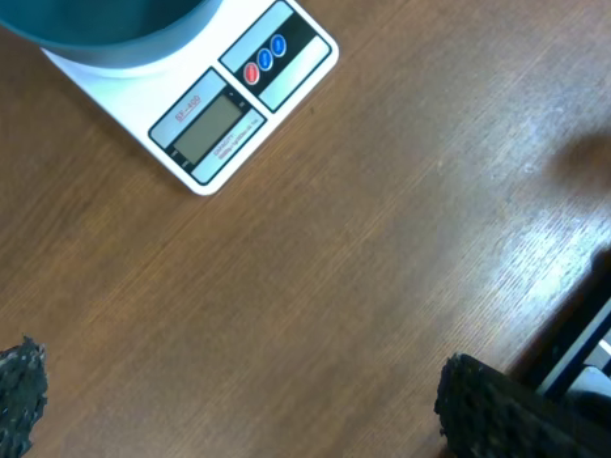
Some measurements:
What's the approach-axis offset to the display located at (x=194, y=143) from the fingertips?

23cm

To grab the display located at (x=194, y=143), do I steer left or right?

left

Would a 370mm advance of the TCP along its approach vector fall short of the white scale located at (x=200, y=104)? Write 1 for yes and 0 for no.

0

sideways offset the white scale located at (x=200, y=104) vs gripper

left: 3cm

